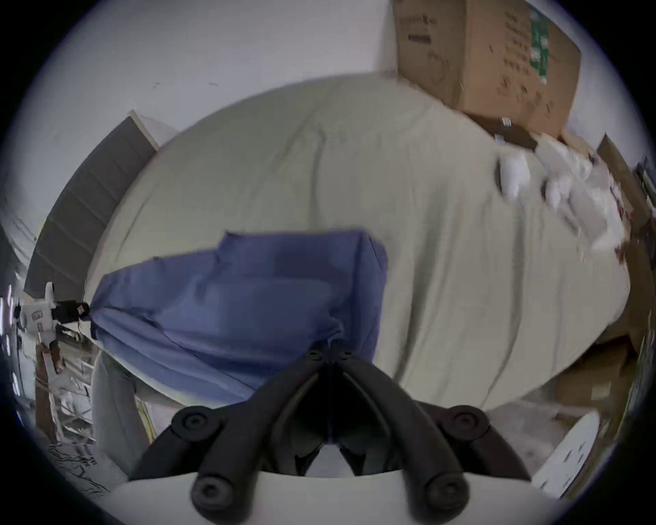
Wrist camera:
Q1. What distance separates the spot at pixel column 265, row 398 from the camera?
A1. The estimated depth of the spot at pixel column 265, row 398 from the camera is 56 mm.

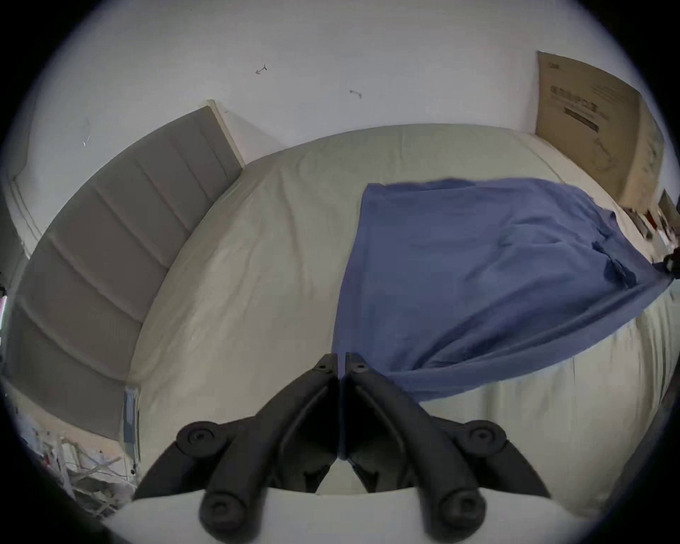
Q2. What distance separates the spot at pixel column 288, row 320 from the camera?
A2. The estimated depth of the spot at pixel column 288, row 320 from the camera is 240 mm.

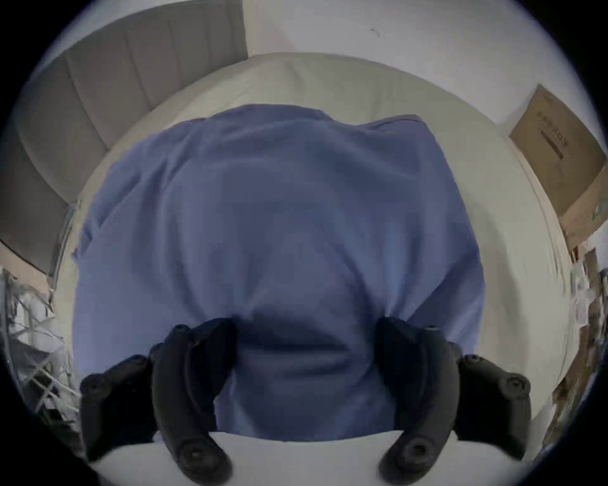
Q3. What distance separates the spot at pixel column 409, row 290 from the camera?
A3. The estimated depth of the spot at pixel column 409, row 290 from the camera is 137 mm.

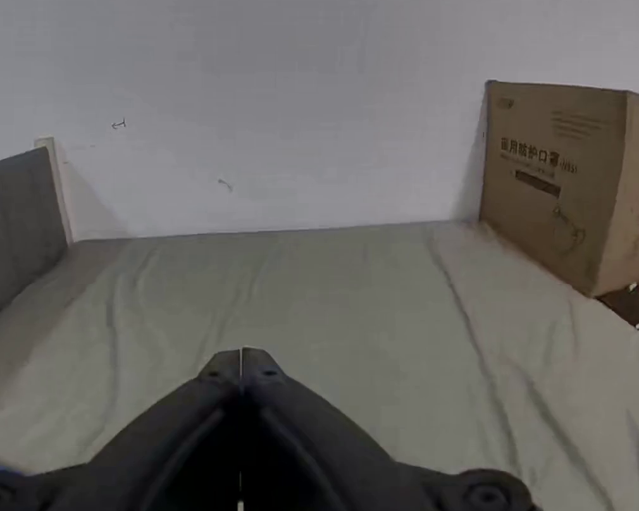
Q4. What distance separates the spot at pixel column 543, row 307 from the camera?
A4. The estimated depth of the spot at pixel column 543, row 307 from the camera is 746 mm.

